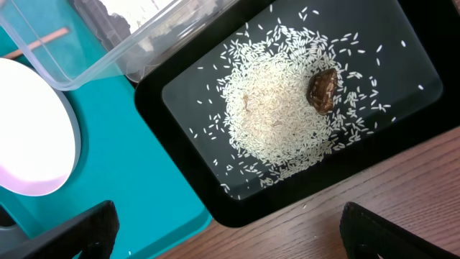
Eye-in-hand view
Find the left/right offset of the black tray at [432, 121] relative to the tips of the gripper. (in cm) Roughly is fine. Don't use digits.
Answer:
Right: nineteen centimetres
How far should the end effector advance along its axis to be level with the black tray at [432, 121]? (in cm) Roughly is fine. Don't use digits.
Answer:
Twelve centimetres
